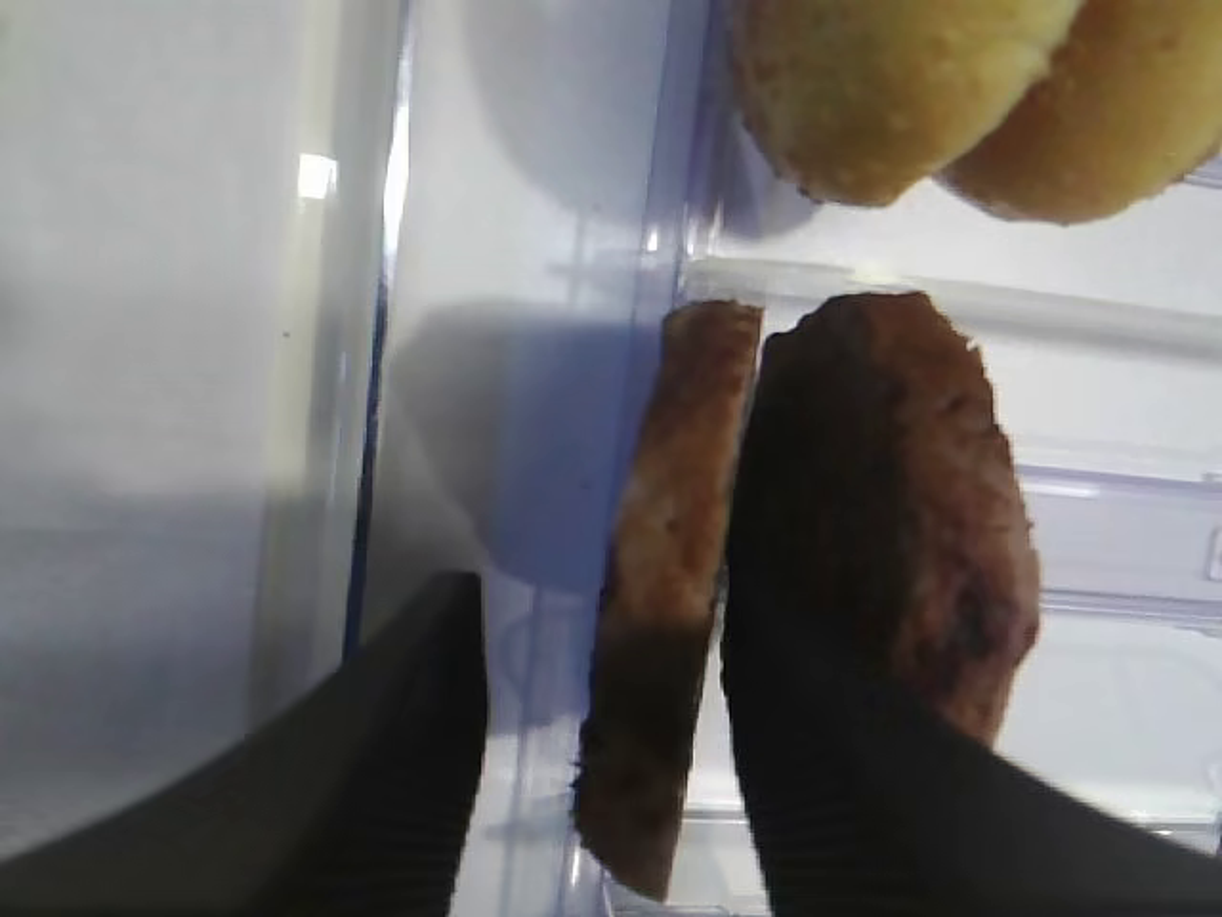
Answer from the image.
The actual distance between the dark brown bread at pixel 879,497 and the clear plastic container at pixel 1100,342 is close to 12.0 cm.
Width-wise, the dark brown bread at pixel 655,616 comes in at 1.3 cm.
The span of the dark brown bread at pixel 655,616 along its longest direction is 7.5 cm.
